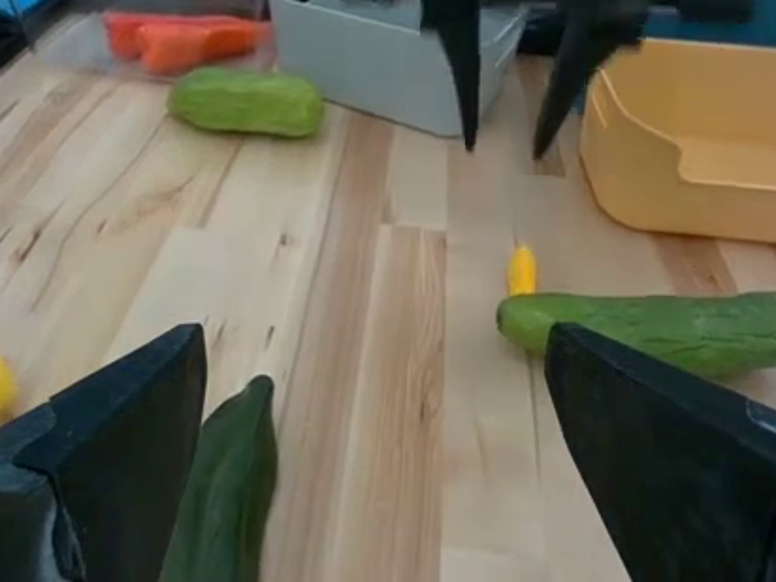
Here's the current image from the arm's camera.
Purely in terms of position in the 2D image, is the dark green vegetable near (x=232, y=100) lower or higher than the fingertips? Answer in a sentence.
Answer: The dark green vegetable near (x=232, y=100) is higher in the 2D image.
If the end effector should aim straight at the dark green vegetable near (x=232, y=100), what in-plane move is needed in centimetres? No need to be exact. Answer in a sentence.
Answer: It needs 8 cm left and 0 cm up.
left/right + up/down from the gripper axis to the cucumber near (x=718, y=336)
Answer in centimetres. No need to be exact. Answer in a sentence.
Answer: It's 18 cm right and 8 cm down.
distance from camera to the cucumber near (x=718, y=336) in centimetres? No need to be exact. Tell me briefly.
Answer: Maybe 29 cm.
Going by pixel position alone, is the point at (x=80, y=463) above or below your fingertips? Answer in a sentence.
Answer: In the shot, the point at (x=80, y=463) is below the fingertips.
